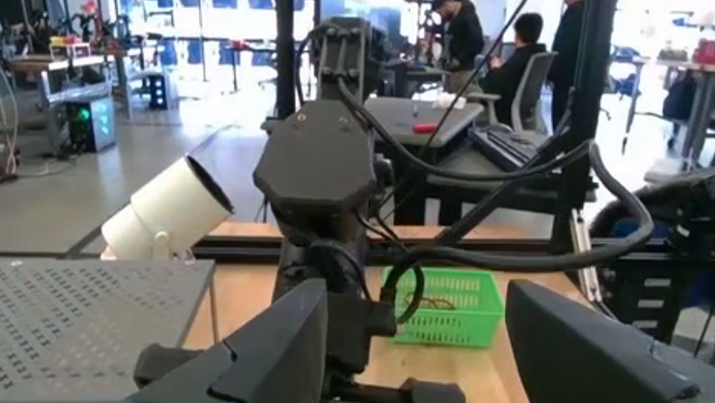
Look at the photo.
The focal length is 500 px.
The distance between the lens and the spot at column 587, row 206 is 84.5 cm.
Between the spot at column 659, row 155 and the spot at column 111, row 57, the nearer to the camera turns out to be the spot at column 659, row 155.
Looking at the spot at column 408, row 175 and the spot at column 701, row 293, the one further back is the spot at column 408, row 175.
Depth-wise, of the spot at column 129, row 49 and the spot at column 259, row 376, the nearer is the spot at column 259, row 376.
